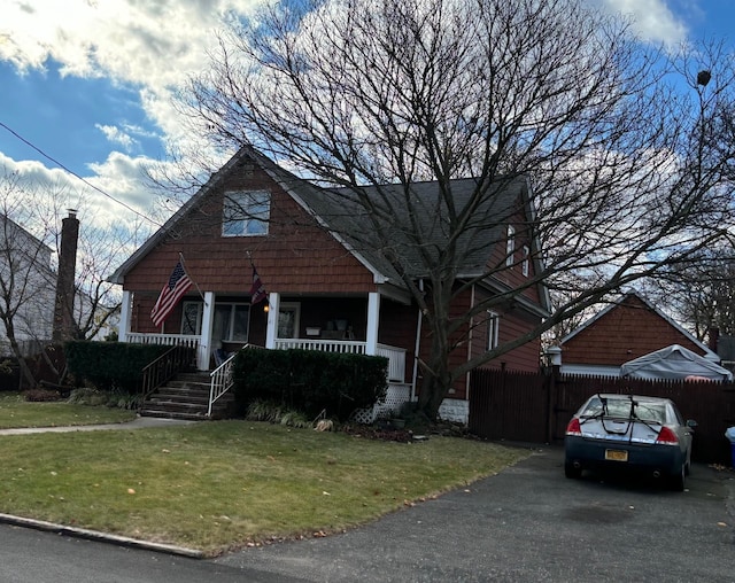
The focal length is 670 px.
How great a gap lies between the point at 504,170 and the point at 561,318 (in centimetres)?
378

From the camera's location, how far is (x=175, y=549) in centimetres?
574

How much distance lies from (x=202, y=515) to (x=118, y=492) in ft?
4.26

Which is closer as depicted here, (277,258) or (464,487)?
(464,487)

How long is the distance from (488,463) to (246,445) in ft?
14.6

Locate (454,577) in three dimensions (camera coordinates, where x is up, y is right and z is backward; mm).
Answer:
(-2316, 701, -5449)

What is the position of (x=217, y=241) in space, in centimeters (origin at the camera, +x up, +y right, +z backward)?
(142, -426, -1917)

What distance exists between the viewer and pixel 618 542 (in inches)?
272

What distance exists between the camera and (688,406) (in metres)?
15.9

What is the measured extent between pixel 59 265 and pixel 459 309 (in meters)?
16.0

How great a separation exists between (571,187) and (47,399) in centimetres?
1550

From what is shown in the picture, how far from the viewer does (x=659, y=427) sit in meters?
10.1

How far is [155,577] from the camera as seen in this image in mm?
5094

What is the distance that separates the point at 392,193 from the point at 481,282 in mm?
3841

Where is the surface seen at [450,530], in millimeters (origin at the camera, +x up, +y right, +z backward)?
(-2516, 875, -7082)

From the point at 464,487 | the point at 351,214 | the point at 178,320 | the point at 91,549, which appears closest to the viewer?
the point at 91,549

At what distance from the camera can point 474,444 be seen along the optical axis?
15.0 m

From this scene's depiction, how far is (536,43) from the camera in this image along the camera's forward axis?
1401 cm

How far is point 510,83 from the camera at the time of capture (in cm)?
1413

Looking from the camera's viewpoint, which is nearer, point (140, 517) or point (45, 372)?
point (140, 517)

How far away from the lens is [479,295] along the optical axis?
19.8 meters

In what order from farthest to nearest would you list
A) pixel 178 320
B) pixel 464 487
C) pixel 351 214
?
1. pixel 178 320
2. pixel 351 214
3. pixel 464 487

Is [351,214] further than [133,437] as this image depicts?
Yes
